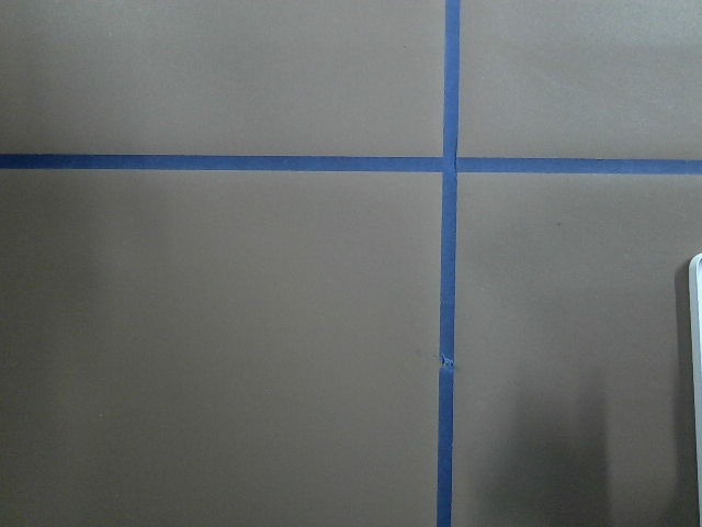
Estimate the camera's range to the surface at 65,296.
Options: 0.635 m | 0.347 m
0.347 m
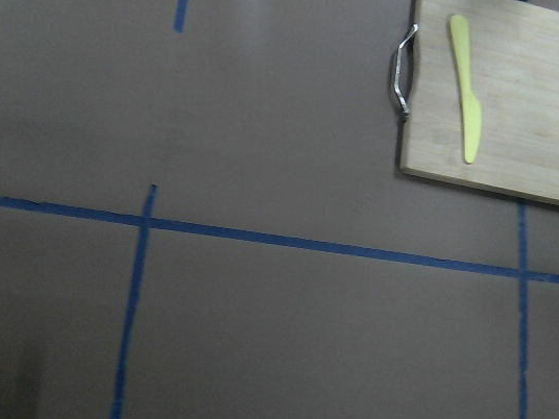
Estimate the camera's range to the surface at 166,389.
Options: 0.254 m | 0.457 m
0.457 m
